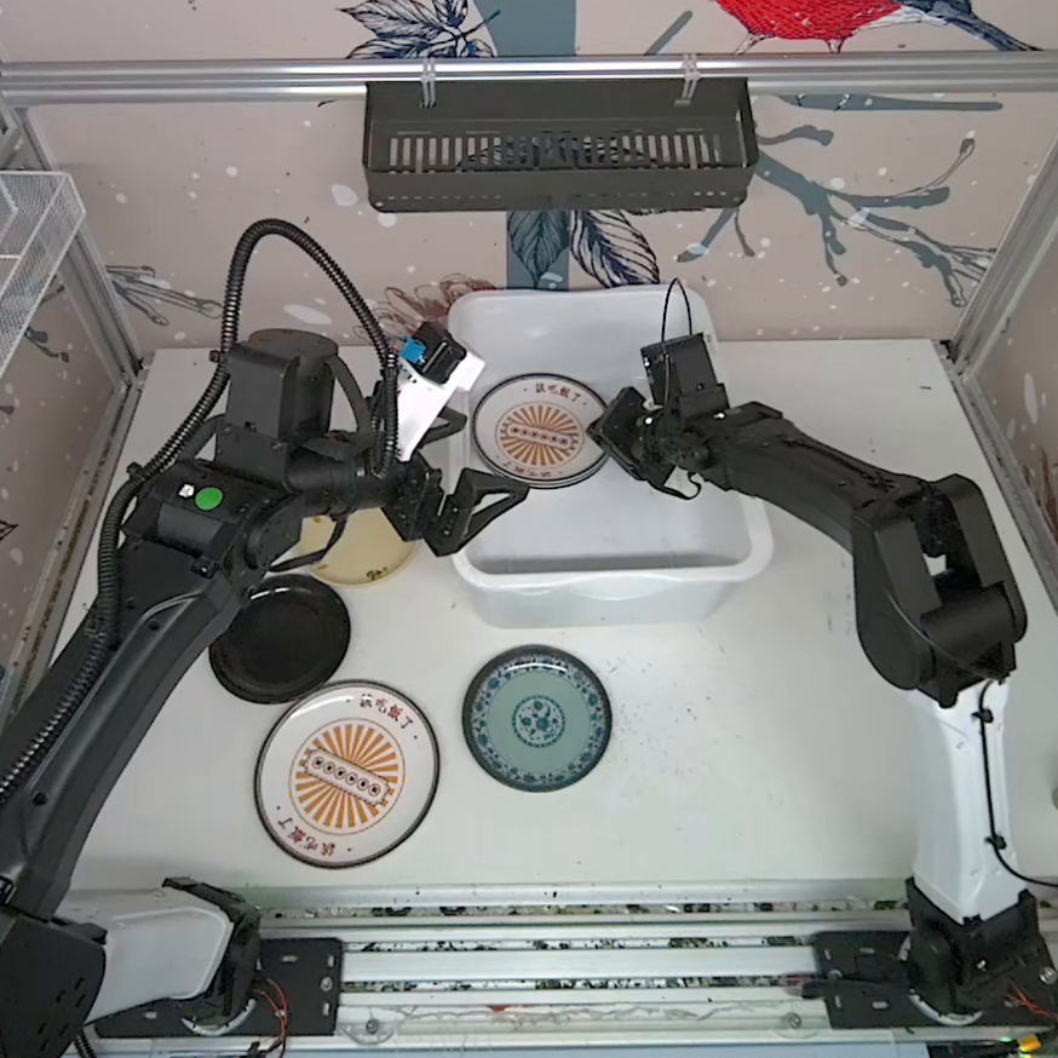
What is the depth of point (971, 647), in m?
0.587
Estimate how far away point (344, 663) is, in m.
0.933
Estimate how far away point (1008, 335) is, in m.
1.183
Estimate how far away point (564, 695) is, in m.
0.914
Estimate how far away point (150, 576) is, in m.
0.483
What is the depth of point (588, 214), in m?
1.124
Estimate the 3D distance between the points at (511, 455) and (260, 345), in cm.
57.2
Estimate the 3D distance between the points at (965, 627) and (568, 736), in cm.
42.5
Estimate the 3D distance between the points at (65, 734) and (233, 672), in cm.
50.9
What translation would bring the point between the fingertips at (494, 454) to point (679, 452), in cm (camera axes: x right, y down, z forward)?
17.0, 0.1, 10.5
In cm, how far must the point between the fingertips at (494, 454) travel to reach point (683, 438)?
20.0
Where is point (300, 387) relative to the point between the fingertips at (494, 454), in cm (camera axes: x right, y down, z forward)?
-12.0, -4.6, -15.4
